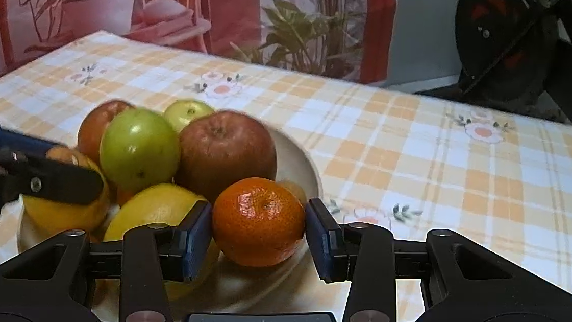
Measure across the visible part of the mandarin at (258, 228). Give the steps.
Real size ~ 3.4 cm
Endpoints: (258, 178), (258, 267)
Apparent size = 267 - 178 = 89 px
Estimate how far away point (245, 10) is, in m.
0.792
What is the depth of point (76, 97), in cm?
41.1
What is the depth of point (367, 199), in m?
0.249
